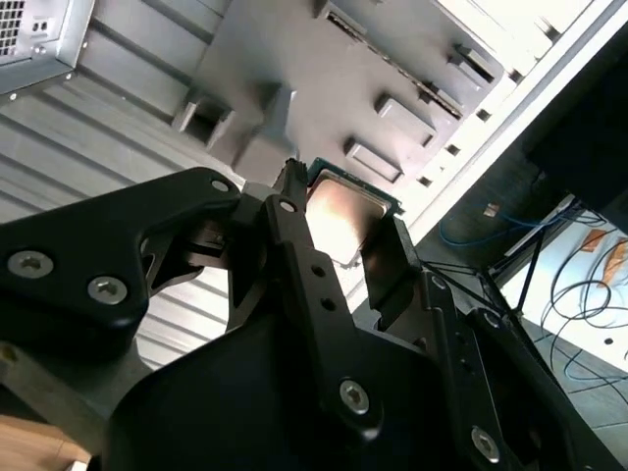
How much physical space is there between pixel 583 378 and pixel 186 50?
2.33m

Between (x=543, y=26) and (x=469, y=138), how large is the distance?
10.3cm

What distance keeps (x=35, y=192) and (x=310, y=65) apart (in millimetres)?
298

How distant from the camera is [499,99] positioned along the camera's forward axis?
1.136 feet

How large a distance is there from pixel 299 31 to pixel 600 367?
7.385ft

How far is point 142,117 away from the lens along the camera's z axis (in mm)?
347

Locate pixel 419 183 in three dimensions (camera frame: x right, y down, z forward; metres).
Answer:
(0.107, -0.049, 0.389)

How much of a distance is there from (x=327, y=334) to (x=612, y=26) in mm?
393

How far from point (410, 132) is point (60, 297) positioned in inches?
12.73

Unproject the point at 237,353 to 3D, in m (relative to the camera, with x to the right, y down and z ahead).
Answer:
(-0.014, 0.022, 0.071)

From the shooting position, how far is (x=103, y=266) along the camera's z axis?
2.79 inches

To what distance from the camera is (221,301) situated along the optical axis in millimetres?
466

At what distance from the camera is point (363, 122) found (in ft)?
1.14

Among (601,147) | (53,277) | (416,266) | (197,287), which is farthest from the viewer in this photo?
(601,147)

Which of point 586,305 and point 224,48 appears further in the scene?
point 586,305

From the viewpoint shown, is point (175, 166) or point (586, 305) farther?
point (586, 305)

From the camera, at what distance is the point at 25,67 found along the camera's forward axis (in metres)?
0.27

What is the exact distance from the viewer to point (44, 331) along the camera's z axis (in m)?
0.06

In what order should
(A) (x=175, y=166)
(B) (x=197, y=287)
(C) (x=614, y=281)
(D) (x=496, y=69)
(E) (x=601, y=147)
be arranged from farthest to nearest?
(C) (x=614, y=281), (E) (x=601, y=147), (B) (x=197, y=287), (A) (x=175, y=166), (D) (x=496, y=69)

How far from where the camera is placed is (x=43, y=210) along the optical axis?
394mm

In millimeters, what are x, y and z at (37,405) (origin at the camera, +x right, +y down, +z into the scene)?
(-49, 31, 68)

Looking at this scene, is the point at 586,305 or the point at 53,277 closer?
the point at 53,277

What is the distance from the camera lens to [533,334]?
1.61 metres
